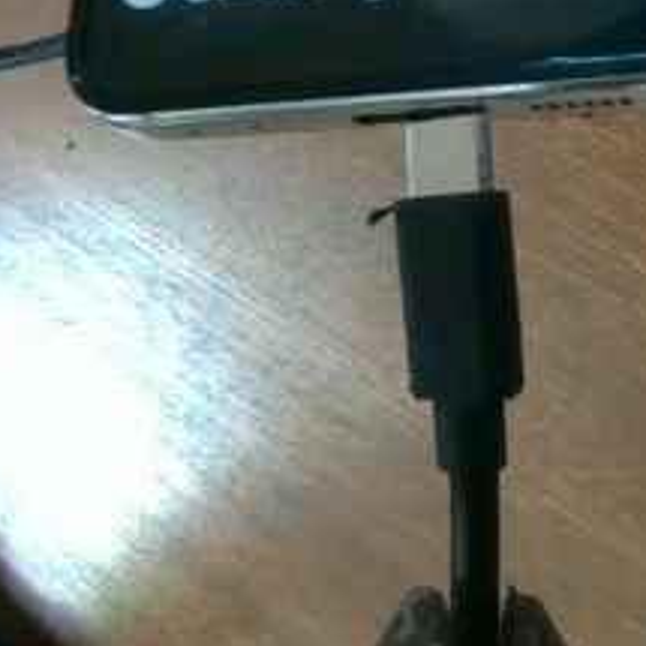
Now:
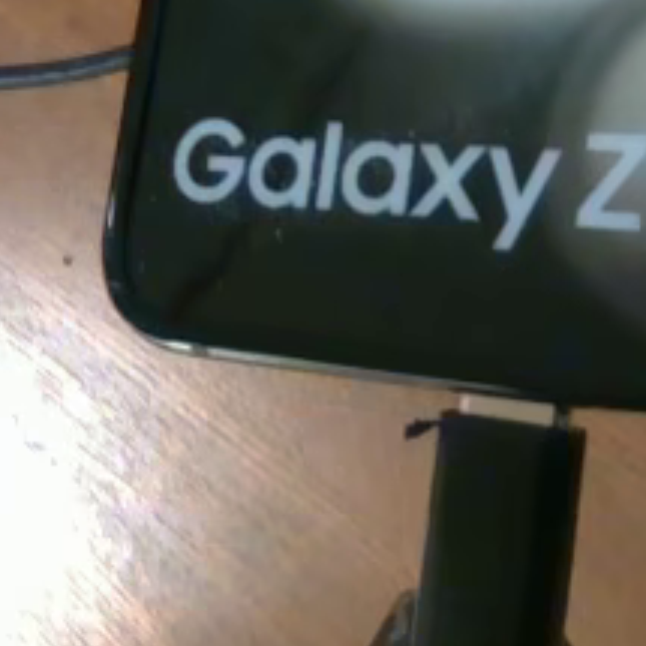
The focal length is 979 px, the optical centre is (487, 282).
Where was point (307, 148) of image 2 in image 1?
moved
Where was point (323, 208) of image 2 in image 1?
moved
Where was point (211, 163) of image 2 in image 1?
moved
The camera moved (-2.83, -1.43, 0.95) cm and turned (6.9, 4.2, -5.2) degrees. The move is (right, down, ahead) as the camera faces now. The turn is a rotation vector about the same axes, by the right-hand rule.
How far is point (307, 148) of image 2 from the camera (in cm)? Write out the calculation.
Same point in image 1: it moved, so can't triangulate
Depth ≈ 7.4 cm
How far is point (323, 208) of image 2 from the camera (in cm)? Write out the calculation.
Same point in image 1: it moved, so can't triangulate
Depth ≈ 7.3 cm
